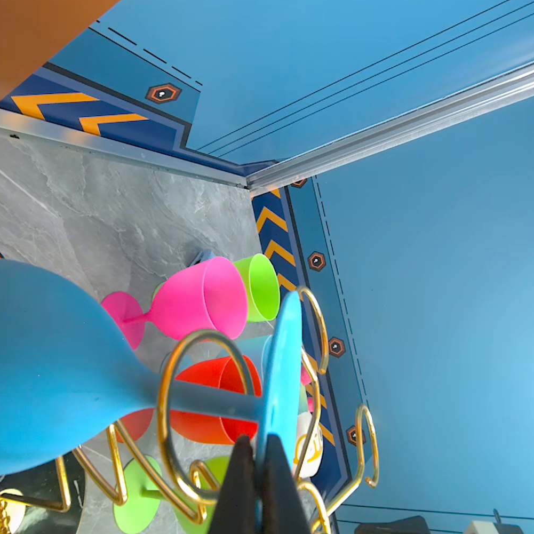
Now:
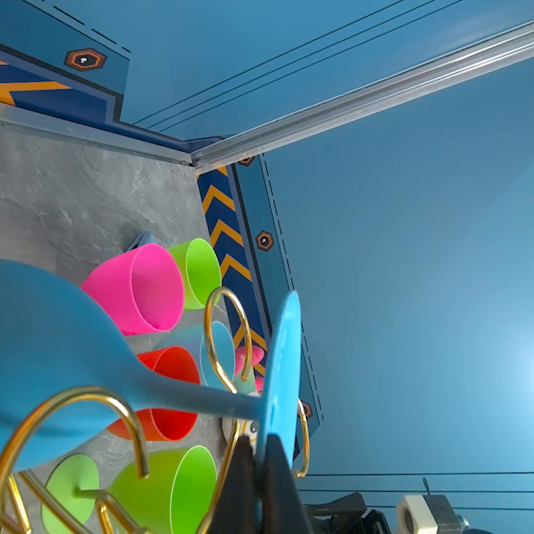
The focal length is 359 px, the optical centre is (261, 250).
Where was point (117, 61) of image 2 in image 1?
[190, 94]
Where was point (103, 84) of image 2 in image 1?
[175, 114]
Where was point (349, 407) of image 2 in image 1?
[404, 435]
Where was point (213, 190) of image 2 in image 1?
[266, 211]
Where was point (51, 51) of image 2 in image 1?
[136, 87]
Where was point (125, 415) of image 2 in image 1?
moved
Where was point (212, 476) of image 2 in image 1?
hidden
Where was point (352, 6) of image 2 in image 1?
[409, 32]
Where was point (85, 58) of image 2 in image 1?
[163, 92]
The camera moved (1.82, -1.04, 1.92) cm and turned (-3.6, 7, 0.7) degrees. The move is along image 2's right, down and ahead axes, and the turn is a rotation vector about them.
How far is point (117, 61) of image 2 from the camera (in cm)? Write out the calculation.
Same point in image 1: (190, 94)
Lens distortion: small, but non-square pixels can throw off triangulation
Depth: about 43.2 cm
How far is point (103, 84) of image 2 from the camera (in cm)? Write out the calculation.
Same point in image 1: (175, 114)
Lens distortion: small, but non-square pixels can throw off triangulation
Depth: about 46.8 cm
